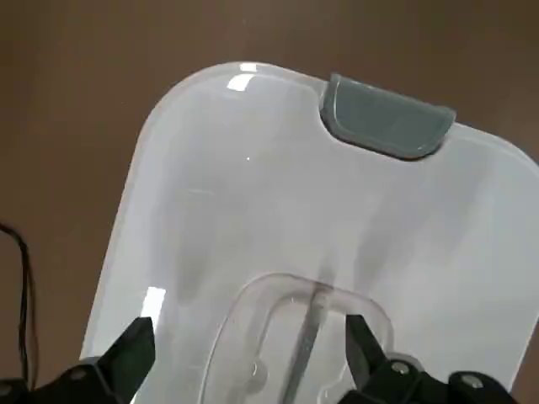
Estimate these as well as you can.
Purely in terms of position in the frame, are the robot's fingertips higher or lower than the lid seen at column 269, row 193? Lower.
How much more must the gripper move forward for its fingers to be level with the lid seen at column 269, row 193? About 22 mm.
